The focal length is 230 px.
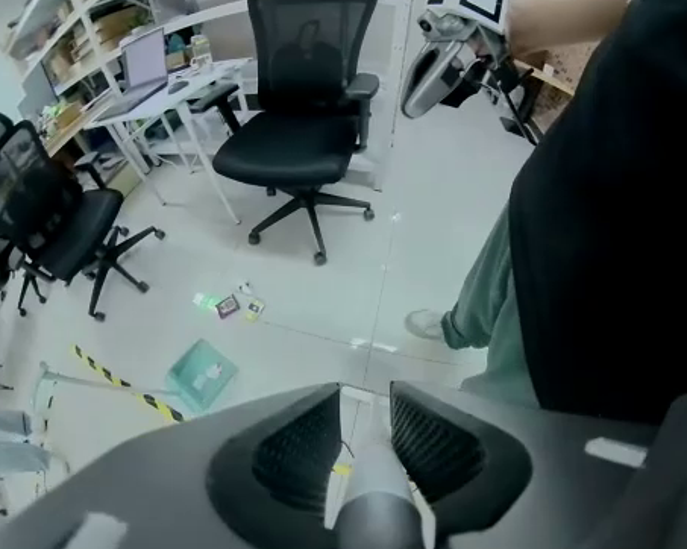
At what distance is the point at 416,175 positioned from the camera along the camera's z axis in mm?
1456

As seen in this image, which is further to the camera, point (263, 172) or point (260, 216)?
point (260, 216)

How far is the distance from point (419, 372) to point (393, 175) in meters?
1.23

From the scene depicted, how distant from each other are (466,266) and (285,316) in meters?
0.95

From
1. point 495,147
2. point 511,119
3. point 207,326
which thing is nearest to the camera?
point 207,326

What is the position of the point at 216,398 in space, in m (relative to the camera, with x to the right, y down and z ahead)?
(-0.543, 0.519, 0.835)

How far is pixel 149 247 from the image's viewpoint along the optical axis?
1.20 meters

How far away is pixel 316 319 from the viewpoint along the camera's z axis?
1.00m

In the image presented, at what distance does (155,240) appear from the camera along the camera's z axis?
122.9 centimetres

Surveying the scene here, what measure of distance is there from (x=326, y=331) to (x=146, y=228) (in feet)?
4.66

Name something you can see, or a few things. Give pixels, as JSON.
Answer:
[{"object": "pale grey handle", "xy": [378, 473]}]

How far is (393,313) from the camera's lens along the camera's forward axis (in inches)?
39.76

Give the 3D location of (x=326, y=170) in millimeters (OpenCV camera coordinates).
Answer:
(-57, -338, 707)

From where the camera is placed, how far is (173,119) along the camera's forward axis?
1.52m

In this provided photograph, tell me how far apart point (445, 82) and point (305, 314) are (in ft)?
3.10

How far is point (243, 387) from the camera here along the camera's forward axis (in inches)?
33.91

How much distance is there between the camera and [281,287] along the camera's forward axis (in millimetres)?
1075

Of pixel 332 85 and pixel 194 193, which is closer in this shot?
pixel 332 85
